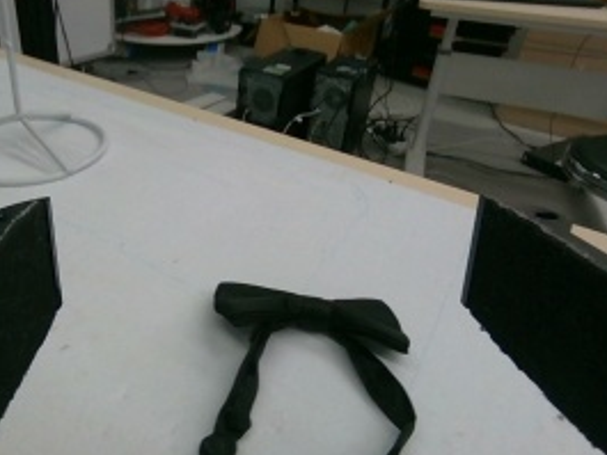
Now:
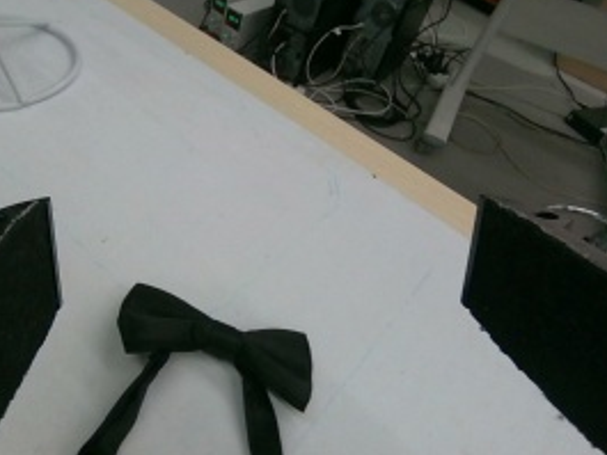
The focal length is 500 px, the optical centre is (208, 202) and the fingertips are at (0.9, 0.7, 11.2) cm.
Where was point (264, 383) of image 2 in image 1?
[362, 340]
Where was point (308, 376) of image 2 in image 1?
[398, 329]
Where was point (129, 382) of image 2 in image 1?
[240, 361]
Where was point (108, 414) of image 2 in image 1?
[234, 383]
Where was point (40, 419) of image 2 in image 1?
[167, 404]
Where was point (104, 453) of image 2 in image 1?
[241, 416]
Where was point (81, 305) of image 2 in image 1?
[172, 312]
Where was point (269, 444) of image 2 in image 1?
[388, 387]
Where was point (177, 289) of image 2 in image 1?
[258, 281]
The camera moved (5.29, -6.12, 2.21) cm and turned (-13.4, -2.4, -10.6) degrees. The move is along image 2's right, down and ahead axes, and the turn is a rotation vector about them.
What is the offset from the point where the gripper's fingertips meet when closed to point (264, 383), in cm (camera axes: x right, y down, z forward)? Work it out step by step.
In image 1: (362, 340)
Lens distortion: small
With the camera's turn undone = (362, 340) rotated by (13.4, 2.4, 10.6) degrees = (361, 248)
Disparity in y = 248 - 383 = -135 px
Pixels from centre = 248 - 202 = 46 px
Depth = (focal length * move down - pixels from centre * move ahead) / disparity = (500 * (-6.12) - 46 * 2.21) / (-135) = (-3060 - 101.66) / (-135) = -3161.66 / (-135) = 23.4 cm
Right of the camera = (x - centre x) * depth / focal length = (264 - 208) * 23.4 / 500 = 2.6 cm
Down from the camera = (y - centre y) * depth / focal length = (383 - 202) * 23.4 / 500 = 8.5 cm
Offset = (right, down, depth) - fingertips = (2.6, 8.5, 23.4) - (0.9, 0.7, 11.2) = (1.7, 7.8, 12.2) cm
Is that point where the fingertips would close? no
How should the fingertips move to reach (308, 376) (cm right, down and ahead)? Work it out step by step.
In image 1: (398, 329)
Lens distortion: small
With the camera's turn undone = (398, 329) rotated by (13.4, 2.4, 10.6) degrees = (399, 245)
Disparity in y = 245 - 376 = -131 px
Pixels from centre = 245 - 202 = 43 px
Depth = (focal length * move down - pixels from centre * move ahead) / disparity = (500 * (-6.12) - 43 * 2.21) / (-131) = (-3060 - 95.03) / (-131) = -3155.03 / (-131) = 24.1 cm
Right of the camera = (x - centre x) * depth / focal length = (308 - 208) * 24.1 / 500 = 4.8 cm
Down from the camera = (y - centre y) * depth / focal length = (376 - 202) * 24.1 / 500 = 8.4 cm
Offset = (right, down, depth) - fingertips = (4.8, 8.4, 24.1) - (0.9, 0.7, 11.2) = (3.9, 7.7, 12.9) cm
Is that point where the fingertips would close? no
